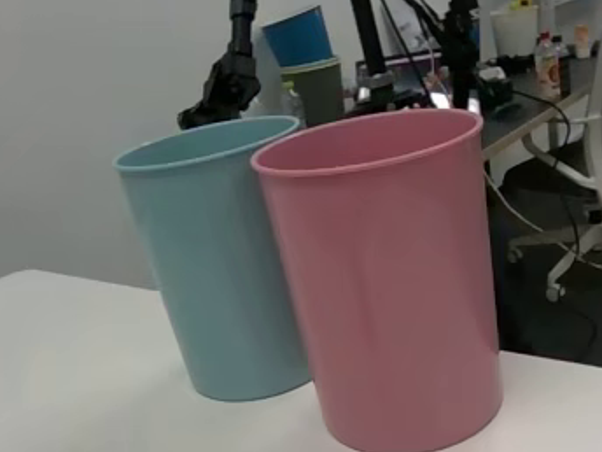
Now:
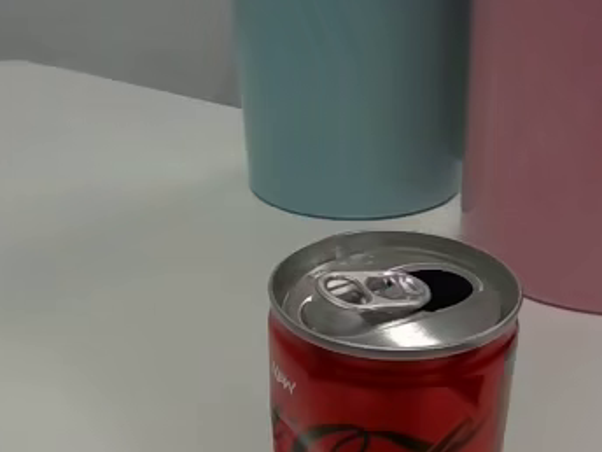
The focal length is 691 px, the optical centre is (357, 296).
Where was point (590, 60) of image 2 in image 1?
[338, 318]
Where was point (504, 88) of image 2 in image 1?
[305, 329]
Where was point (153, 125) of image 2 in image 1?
[126, 326]
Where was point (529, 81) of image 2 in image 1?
[314, 327]
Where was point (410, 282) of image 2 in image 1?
out of view
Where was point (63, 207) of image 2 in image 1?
[62, 419]
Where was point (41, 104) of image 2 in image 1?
[44, 317]
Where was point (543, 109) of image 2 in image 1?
[325, 343]
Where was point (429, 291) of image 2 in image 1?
out of view
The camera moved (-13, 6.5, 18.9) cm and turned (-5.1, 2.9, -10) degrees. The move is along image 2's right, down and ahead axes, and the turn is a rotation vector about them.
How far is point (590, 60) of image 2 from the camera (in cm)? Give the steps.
Match in image 1: (338, 318)
Lens distortion: small
Corrected for the turn = (338, 318) rotated by (5.1, -2.9, 10) degrees = (305, 250)
Shift in x = 305 - 590 = -285 px
Pixels from centre = 305 - 357 = -52 px
Depth = (focal length * move right - pixels from centre * move ahead) / shift = (691 * (-13) - (-52) * 18.9) / (-285) = (-8983 - (-982.8)) / (-285) = -8000.2 / (-285) = 28.1 cm
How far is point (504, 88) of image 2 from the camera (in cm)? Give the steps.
Match in image 1: (305, 329)
Lens distortion: small
Corrected for the turn = (305, 329) rotated by (5.1, -2.9, 10) degrees = (270, 255)
Shift in x = 270 - 504 = -234 px
Pixels from centre = 270 - 357 = -87 px
Depth = (focal length * move right - pixels from centre * move ahead) / shift = (691 * (-13) - (-87) * 18.9) / (-234) = (-8983 - (-1644.3)) / (-234) = -7338.7 / (-234) = 31.4 cm
